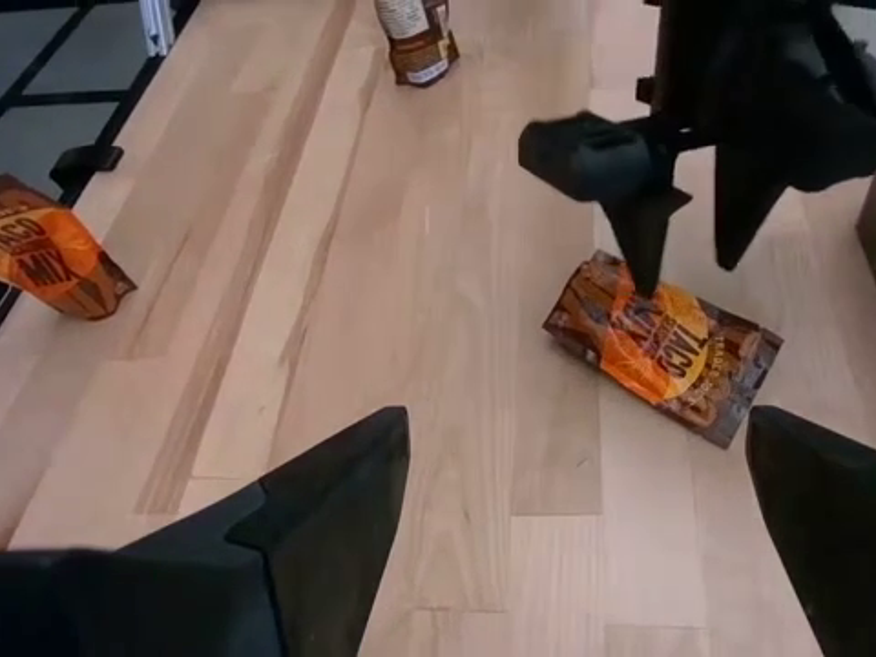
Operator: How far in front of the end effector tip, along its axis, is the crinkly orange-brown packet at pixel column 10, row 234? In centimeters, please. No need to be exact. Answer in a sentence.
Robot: The forward offset of the crinkly orange-brown packet at pixel column 10, row 234 from the gripper's fingertips along the approach axis is 25 centimeters.
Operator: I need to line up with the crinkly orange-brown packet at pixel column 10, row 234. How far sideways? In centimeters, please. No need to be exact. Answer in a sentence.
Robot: The lateral shift required before the jaws line up with the crinkly orange-brown packet at pixel column 10, row 234 is 31 centimeters left.
